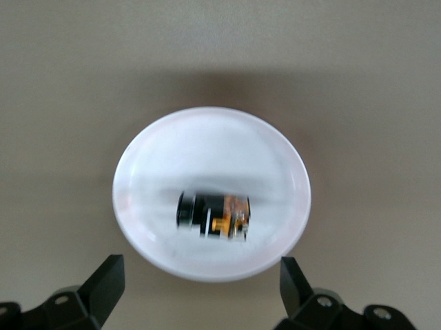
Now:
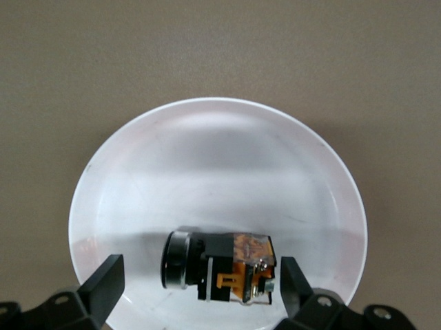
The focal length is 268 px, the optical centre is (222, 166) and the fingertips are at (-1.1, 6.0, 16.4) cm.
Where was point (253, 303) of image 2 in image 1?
[235, 241]
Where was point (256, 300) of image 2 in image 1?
[236, 239]
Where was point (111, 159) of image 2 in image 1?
[141, 143]
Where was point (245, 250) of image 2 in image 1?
[231, 206]
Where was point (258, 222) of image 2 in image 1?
[241, 187]
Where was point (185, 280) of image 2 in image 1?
[192, 222]
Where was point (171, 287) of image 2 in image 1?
[183, 227]
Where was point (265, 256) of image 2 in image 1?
[243, 210]
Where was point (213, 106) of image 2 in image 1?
[215, 112]
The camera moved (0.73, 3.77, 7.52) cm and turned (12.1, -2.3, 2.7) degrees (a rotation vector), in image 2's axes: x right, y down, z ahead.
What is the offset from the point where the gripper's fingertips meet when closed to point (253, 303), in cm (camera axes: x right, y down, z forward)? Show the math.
In image 1: (235, 241)
Lens distortion: small
Corrected for the turn = (235, 241) rotated by (-12.1, 2.3, -2.7) degrees = (253, 306)
Shift in y = 306 - 303 = 3 px, too small to triangulate
Estimated depth ≈ 18.2 cm
Right of the camera ≈ 2.2 cm
Down from the camera ≈ 9.5 cm
Offset = (right, down, depth) - fingertips = (2.2, 9.5, 18.2) - (-1.1, 6.0, 16.4) = (3.3, 3.5, 1.8) cm
Is that point where the fingertips would close? no
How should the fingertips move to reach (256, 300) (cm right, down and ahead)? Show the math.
In image 1: (236, 239)
Lens distortion: small
Corrected for the turn = (236, 239) rotated by (-12.1, 2.3, -2.7) degrees = (254, 304)
Shift in y = 304 - 300 = 4 px, too small to triangulate
Estimated depth ≈ 18.2 cm
Right of the camera ≈ 2.4 cm
Down from the camera ≈ 9.3 cm
Offset = (right, down, depth) - fingertips = (2.4, 9.3, 18.2) - (-1.1, 6.0, 16.4) = (3.5, 3.3, 1.8) cm
Is that point where the fingertips would close? no
